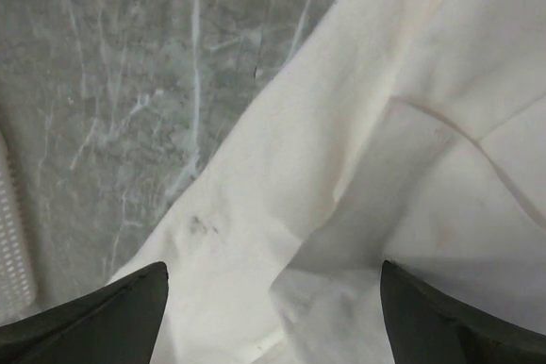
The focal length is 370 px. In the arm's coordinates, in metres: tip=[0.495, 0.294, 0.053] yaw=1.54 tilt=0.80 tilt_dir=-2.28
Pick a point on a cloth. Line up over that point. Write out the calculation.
Cloth: at (413, 140)
Spot straight below the gripper: (305, 250)
Error right in the picture ≈ 0.038 m
Error up in the picture ≈ 0.051 m
Picture right, in the arm's axes = (cos(yaw), sin(yaw)) = (cos(1.54), sin(1.54)) = (0.031, 1.000)
Picture up, in the arm's axes = (-sin(yaw), cos(yaw)) = (-1.000, 0.031)
Move = error right · picture right + error up · picture up = 0.038 · (0.031, 1.000) + 0.051 · (-1.000, 0.031) = (-0.050, 0.040) m
Goal = tip + move = (0.495, 0.294) + (-0.050, 0.040) = (0.445, 0.334) m
Distance to move = √((-0.050)² + 0.040²) = 0.064 m
Lined up already (within 0.02 m)? 0.064 ≥ 0.02, so no
